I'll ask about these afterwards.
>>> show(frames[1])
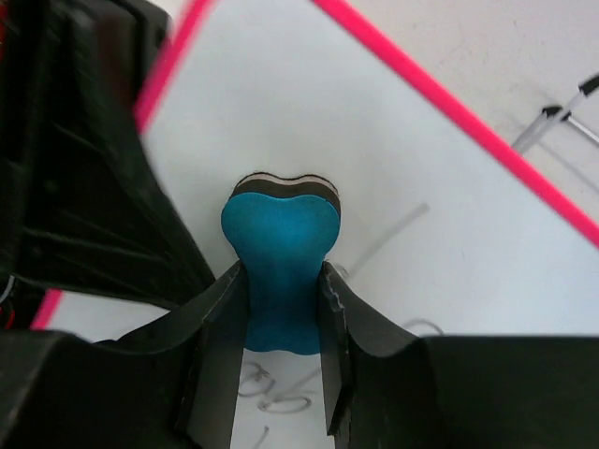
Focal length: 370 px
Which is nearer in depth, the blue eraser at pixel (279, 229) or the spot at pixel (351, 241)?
the blue eraser at pixel (279, 229)
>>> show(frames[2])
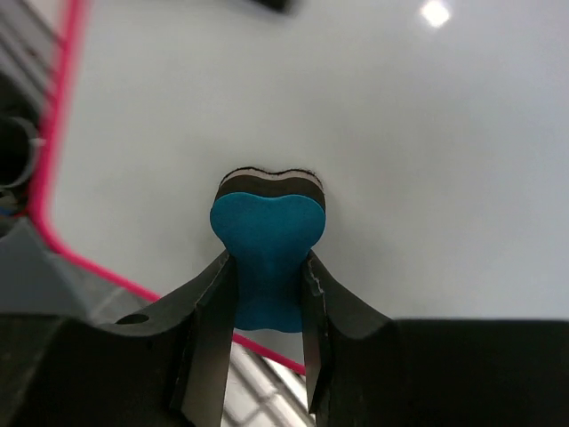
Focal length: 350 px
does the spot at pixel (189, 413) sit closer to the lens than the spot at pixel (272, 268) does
yep
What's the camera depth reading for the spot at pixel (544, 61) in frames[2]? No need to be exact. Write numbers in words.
eleven centimetres
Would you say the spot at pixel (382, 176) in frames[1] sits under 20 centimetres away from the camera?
yep
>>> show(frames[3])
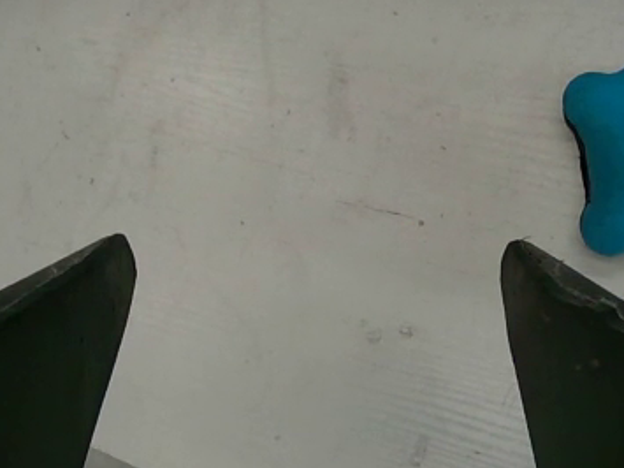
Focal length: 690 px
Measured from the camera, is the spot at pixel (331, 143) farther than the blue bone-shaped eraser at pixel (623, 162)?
yep
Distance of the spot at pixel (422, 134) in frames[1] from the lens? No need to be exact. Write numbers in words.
twelve centimetres
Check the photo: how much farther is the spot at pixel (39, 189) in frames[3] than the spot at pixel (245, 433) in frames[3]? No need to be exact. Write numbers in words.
five centimetres
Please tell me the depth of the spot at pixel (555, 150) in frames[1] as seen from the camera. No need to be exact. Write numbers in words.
thirty-six centimetres
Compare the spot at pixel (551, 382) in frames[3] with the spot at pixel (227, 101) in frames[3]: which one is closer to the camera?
the spot at pixel (551, 382) in frames[3]
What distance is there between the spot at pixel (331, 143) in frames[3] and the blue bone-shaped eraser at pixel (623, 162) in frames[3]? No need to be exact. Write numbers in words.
thirteen centimetres
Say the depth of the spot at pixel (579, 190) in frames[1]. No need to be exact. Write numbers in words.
thirty-five centimetres
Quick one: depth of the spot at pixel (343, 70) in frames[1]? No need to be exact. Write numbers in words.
eleven centimetres
